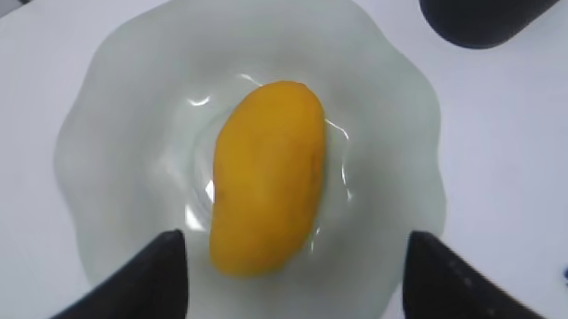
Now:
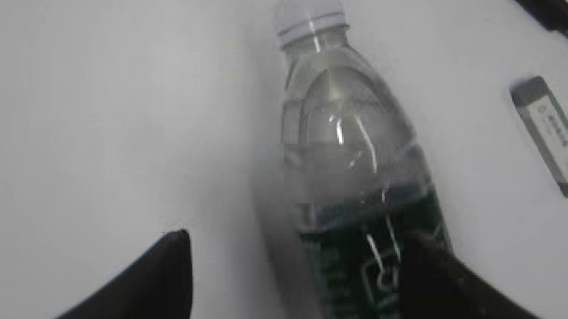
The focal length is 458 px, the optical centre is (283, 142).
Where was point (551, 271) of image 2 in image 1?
out of view
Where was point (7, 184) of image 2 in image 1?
out of view
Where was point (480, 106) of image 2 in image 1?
out of view
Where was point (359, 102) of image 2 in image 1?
out of view
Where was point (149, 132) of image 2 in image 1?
out of view
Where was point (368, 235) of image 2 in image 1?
out of view
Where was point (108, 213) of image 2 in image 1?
out of view
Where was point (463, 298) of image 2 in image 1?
on the gripper
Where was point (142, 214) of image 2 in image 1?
out of view
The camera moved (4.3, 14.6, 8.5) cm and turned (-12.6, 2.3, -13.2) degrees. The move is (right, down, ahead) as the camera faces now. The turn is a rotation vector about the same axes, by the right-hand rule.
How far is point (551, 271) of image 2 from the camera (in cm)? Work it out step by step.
In image 1: out of view, so can't triangulate
Depth by eye ≈ 23.6 cm
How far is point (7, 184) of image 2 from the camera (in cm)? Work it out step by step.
In image 1: out of view, so can't triangulate
Depth by eye ≈ 21.7 cm
